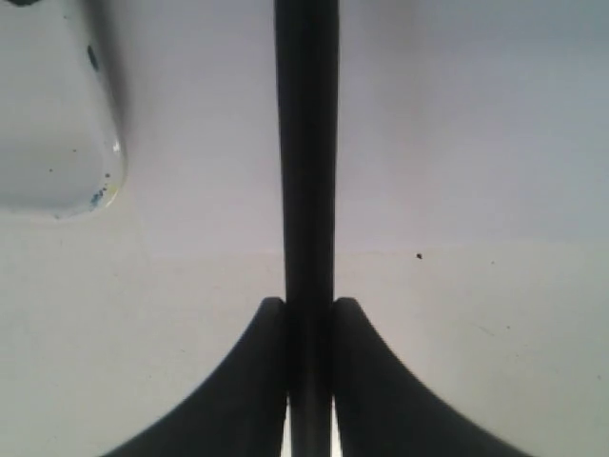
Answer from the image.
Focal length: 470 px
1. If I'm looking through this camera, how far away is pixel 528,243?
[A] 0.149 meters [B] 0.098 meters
A
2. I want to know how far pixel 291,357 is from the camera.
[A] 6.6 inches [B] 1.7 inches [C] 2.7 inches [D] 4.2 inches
D
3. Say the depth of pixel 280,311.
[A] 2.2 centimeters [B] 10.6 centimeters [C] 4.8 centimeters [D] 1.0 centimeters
B
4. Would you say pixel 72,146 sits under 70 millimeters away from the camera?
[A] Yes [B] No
B
